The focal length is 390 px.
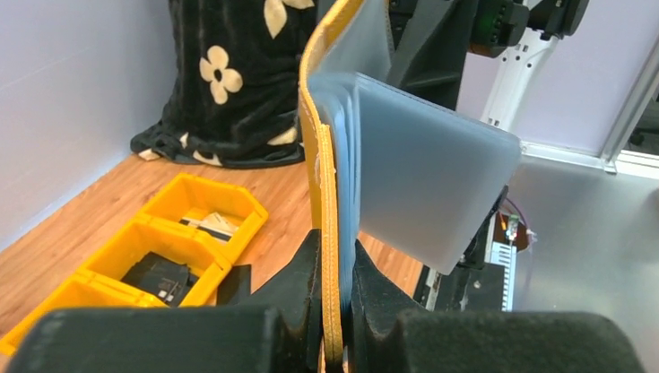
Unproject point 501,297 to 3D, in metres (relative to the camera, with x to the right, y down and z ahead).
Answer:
(0.260, 0.167, 0.572)

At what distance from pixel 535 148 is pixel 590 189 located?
0.147 m

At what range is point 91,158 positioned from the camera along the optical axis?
835mm

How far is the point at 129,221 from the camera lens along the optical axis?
62.6 centimetres

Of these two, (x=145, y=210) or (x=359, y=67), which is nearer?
(x=359, y=67)

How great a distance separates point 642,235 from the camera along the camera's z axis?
0.651m

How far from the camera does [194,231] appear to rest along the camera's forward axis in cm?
60.1

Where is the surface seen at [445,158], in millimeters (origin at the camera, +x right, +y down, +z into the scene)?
(34, -8, 113)

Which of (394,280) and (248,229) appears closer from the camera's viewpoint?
(394,280)

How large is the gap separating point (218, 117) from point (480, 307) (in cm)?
59.7

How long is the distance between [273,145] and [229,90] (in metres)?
0.144

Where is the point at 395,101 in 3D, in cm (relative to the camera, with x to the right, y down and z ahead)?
(1.9, -2.4, 11.0)

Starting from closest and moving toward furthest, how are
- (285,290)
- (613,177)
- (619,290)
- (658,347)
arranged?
(285,290)
(658,347)
(619,290)
(613,177)

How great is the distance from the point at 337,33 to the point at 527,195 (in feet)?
2.400

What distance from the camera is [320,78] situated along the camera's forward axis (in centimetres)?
11.5

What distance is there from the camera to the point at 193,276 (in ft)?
2.039

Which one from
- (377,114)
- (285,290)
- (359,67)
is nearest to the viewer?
(285,290)

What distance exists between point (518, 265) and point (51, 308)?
2.264 feet

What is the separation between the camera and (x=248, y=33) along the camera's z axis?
0.720m

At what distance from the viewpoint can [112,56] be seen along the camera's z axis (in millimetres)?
835

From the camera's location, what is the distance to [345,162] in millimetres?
104

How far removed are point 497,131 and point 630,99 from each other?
824 millimetres

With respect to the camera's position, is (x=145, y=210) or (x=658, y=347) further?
(x=145, y=210)
